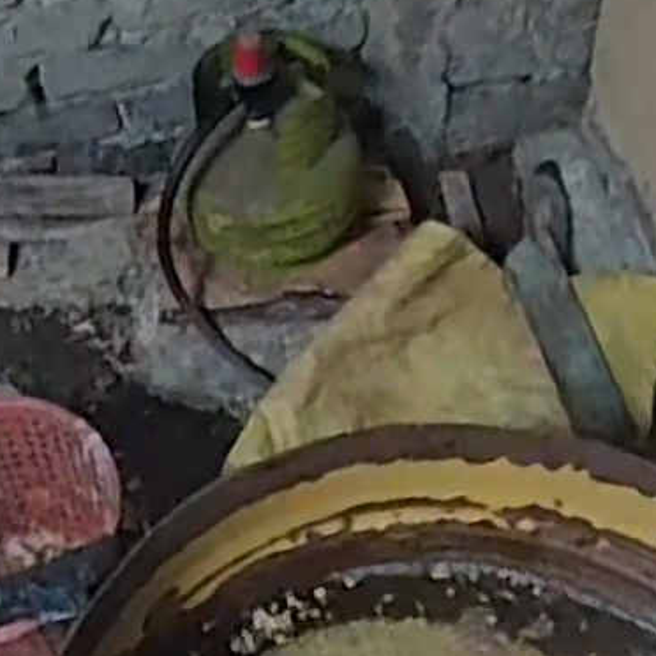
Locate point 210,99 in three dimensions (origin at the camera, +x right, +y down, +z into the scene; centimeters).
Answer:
(-15.5, -29.9, 159.6)

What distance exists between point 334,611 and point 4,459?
54.0cm

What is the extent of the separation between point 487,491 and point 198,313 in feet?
2.501

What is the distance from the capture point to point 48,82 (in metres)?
1.669

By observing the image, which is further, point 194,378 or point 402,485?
point 194,378

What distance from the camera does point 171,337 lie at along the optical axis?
67.36 inches

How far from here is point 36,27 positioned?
1.607m

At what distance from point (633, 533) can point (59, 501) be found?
2.510ft

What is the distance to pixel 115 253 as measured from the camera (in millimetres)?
1836

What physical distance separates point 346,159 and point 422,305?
226 millimetres

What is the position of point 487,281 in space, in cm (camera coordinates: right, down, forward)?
(21.6, -6.3, 168.8)

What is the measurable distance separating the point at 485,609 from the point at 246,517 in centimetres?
24.5

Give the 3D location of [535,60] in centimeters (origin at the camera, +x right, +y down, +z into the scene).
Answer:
(29.4, -38.2, 180.1)

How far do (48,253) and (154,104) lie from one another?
28.2 centimetres

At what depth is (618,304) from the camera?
167.8 centimetres

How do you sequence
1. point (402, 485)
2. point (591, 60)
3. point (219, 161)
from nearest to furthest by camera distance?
point (402, 485) → point (219, 161) → point (591, 60)

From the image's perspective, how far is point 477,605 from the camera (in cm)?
104.5

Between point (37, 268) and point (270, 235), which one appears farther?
point (37, 268)

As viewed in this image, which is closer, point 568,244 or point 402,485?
point 402,485

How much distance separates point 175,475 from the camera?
167.3 cm

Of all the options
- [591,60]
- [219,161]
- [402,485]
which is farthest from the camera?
[591,60]

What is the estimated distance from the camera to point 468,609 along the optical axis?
3.439 feet

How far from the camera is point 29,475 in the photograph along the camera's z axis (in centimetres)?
143.2
